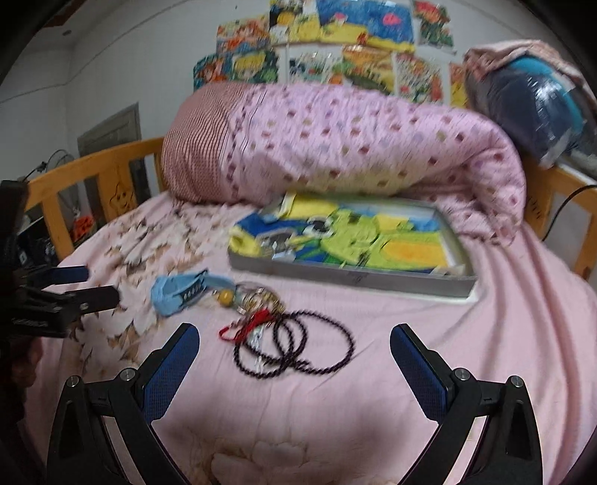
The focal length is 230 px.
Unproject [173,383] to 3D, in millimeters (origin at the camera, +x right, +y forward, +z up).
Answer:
(-50, 76, -51)

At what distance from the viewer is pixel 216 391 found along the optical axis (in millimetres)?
168

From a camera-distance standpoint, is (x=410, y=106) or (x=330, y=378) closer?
(x=330, y=378)

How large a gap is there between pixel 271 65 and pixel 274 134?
2.716 feet

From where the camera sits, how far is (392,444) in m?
0.118

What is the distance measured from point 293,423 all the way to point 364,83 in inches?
49.50

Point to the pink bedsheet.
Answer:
[504,336]

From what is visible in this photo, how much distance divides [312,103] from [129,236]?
523 mm

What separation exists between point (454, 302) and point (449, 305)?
1.2 cm

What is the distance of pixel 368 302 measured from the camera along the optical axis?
0.846 feet

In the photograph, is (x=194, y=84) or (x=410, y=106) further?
(x=194, y=84)

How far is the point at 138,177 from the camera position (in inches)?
52.47

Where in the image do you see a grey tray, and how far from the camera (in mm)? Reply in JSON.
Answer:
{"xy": [358, 280], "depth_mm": 272}

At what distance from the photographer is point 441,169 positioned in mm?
362

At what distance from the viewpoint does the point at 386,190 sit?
43.0cm

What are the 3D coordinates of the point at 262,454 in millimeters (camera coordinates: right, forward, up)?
(-24, 123, -143)

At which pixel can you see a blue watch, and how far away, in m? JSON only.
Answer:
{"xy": [179, 291], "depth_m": 0.247}

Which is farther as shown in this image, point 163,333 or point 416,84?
point 416,84

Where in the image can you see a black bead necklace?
(299, 351)

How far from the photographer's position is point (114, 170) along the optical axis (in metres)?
0.440

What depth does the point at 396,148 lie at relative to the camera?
0.351m
